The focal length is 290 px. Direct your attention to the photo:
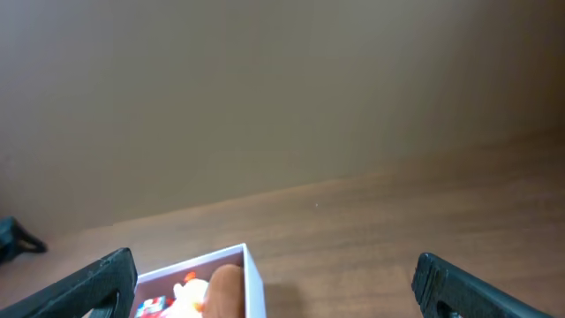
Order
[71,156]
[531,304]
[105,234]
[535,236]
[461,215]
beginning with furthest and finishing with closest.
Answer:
[105,234] > [71,156] > [461,215] > [535,236] > [531,304]

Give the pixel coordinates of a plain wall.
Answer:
[266, 88]

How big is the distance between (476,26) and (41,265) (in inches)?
44.62

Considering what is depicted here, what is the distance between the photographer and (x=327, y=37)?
553mm

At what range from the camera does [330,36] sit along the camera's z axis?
552mm

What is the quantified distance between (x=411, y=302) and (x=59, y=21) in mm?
803

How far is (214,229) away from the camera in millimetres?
657

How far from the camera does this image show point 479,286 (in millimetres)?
70

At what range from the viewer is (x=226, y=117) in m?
0.647

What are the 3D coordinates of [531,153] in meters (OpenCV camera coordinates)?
(0.509, -0.010, 0.575)

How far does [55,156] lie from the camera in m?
0.736

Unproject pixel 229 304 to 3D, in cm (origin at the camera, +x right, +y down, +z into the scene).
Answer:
(-6.4, 18.7, 36.4)

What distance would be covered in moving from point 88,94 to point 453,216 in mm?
789

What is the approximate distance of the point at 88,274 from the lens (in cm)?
7.1

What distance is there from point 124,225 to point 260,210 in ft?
1.363

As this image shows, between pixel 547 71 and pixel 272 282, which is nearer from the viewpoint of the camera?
pixel 272 282

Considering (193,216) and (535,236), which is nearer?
(535,236)

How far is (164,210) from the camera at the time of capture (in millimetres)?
789
